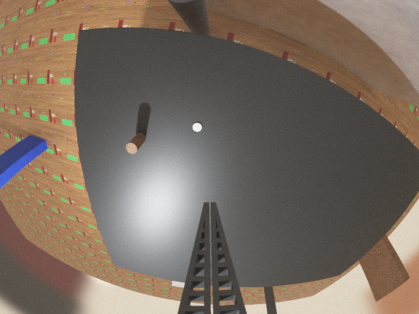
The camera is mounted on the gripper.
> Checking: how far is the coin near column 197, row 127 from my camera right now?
13.9 in
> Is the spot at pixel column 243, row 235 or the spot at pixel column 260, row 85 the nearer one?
The spot at pixel column 260, row 85
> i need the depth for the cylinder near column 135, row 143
12.8 in
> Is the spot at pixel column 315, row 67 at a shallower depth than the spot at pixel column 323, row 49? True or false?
False
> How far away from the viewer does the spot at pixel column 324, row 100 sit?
12.3 in
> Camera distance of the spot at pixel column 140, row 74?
11.9 in
